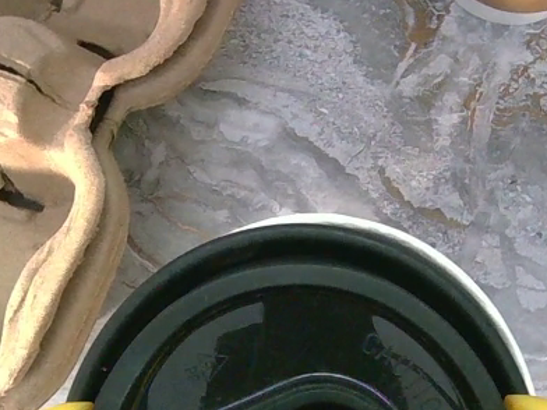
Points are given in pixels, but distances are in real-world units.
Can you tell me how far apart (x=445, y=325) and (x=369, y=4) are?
179mm

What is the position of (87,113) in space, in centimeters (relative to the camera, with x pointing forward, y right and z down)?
(16.4, -5.5, -2.7)

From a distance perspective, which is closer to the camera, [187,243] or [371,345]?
[371,345]

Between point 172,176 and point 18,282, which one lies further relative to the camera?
point 172,176

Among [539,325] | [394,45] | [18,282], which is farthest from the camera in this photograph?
[394,45]

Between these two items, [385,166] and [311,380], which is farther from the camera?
[385,166]

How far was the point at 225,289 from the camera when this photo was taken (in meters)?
0.090

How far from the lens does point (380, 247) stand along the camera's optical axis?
0.097m

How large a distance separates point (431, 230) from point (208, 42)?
10.6 centimetres

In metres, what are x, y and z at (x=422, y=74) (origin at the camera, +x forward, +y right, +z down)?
(0.223, 0.061, -0.053)

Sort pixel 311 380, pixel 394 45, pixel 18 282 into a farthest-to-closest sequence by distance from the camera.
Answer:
pixel 394 45
pixel 18 282
pixel 311 380

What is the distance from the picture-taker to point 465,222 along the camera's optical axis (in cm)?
20.6

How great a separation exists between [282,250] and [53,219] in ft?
0.418

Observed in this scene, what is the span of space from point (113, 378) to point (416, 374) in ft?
0.159

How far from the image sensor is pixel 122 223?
0.166m

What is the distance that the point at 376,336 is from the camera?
0.087m

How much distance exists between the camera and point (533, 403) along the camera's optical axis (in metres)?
0.084

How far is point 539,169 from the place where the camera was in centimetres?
21.0

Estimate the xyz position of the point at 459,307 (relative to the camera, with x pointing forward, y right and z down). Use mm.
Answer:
(95, 33, 18)

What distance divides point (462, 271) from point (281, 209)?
0.072m

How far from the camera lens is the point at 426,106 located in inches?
8.62

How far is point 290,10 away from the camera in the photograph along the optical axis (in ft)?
0.765
